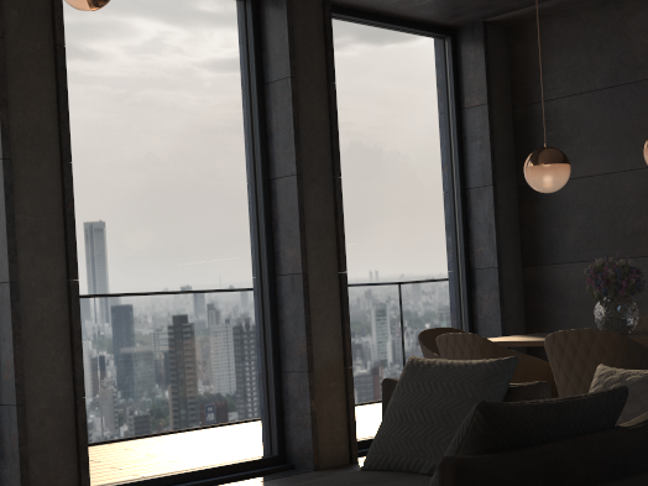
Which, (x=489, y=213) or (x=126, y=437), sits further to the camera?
(x=489, y=213)

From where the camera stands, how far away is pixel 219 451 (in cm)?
646

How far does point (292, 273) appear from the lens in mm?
6693

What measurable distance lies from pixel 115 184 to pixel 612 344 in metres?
2.98

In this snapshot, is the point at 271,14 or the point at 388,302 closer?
the point at 271,14

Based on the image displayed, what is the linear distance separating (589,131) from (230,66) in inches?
105

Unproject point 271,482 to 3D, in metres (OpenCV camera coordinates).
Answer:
(-0.30, 1.38, 6.22)

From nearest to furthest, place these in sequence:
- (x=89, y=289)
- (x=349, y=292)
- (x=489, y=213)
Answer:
(x=89, y=289), (x=349, y=292), (x=489, y=213)

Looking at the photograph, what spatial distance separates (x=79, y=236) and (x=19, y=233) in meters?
0.56

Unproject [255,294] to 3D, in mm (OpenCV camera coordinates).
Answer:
(-424, 323, 6749)

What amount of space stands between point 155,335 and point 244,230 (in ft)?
3.02

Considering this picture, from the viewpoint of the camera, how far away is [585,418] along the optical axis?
2.38m

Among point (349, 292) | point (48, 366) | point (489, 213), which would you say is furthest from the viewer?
point (489, 213)

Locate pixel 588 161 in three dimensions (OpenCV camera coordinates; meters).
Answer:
(1.87, -0.58, 7.76)

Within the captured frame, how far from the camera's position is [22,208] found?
544 centimetres

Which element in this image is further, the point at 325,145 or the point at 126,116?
the point at 325,145

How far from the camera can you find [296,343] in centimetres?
667

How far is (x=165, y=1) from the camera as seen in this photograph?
648 centimetres

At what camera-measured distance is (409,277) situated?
772 cm

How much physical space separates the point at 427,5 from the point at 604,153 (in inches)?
63.4

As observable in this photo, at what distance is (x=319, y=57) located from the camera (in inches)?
273

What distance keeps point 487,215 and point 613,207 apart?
913mm

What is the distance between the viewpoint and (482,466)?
208cm
